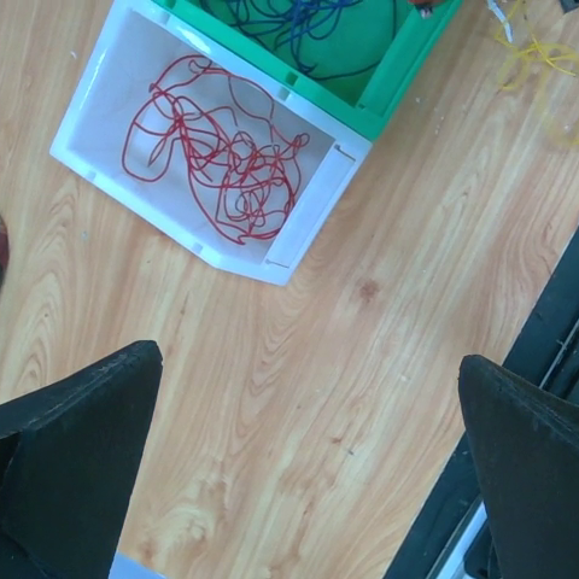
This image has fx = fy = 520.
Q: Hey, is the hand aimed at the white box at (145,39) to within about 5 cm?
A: no
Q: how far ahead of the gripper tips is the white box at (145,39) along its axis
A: 0.266 m ahead.
